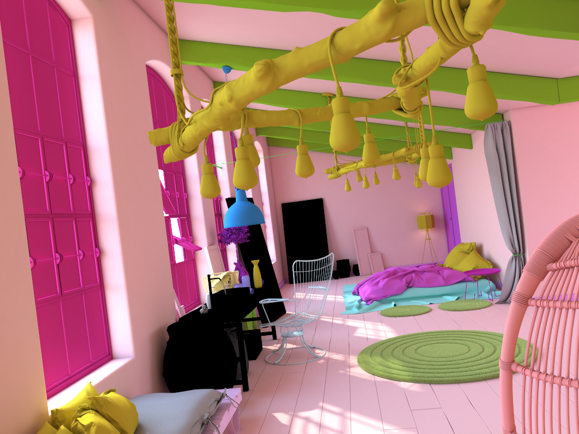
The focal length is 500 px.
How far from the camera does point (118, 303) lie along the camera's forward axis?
4.22m

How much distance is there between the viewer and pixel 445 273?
9284 millimetres

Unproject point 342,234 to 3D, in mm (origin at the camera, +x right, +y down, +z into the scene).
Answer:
(1464, 314, 13739)

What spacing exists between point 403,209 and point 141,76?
9676mm

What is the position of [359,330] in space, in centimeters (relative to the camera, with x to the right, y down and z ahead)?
(101, 155, 722)

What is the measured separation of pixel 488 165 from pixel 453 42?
663 centimetres

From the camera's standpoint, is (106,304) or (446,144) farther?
(446,144)

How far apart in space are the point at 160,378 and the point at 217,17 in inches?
146

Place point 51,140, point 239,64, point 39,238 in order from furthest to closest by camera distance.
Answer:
point 239,64, point 51,140, point 39,238

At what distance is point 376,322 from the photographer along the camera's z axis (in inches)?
299

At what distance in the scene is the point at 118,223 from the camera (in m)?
4.21

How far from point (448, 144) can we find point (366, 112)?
7625mm

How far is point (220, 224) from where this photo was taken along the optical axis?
8483 millimetres

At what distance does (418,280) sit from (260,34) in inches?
213

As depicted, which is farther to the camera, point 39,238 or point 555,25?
point 555,25

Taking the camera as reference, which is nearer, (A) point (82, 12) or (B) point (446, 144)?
(A) point (82, 12)

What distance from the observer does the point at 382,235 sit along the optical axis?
1362 cm

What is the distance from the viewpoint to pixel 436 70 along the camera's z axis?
5902mm

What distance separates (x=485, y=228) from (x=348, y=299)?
2.95m

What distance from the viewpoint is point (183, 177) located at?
674cm

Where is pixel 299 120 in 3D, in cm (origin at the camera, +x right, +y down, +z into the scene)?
(5, -54, 264)

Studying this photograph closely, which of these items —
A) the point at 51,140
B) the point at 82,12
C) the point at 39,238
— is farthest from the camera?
the point at 82,12

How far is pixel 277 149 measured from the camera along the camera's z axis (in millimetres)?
13895
